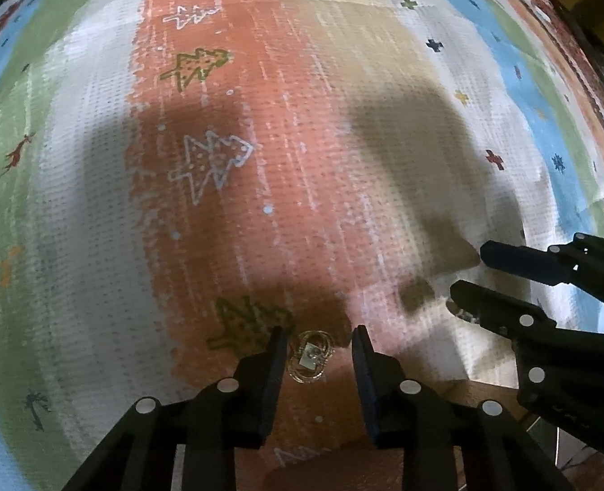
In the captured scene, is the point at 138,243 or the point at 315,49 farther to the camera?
the point at 315,49

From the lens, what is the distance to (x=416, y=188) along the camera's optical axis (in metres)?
0.142

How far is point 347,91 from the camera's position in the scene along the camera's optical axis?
5.58 inches

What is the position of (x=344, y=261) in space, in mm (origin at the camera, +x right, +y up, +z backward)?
(20, -7, -129)

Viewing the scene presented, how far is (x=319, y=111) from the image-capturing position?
136 millimetres

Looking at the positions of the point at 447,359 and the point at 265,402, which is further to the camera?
the point at 447,359

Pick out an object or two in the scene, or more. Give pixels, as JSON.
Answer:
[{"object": "gold ring", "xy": [310, 361]}]

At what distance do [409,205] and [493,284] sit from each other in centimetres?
7.7

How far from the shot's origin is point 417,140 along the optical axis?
5.83 inches

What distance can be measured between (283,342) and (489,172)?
0.174 meters

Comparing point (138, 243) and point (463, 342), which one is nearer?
point (138, 243)

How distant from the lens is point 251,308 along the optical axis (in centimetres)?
11.7

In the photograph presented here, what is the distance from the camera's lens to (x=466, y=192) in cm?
14.9

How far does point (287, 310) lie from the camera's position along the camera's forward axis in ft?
0.396

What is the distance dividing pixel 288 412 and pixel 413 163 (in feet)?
0.484

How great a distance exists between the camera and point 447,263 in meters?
0.139

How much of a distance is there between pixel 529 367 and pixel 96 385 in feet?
0.621

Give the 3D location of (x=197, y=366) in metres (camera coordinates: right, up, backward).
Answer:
(-0.047, -0.052, -0.108)
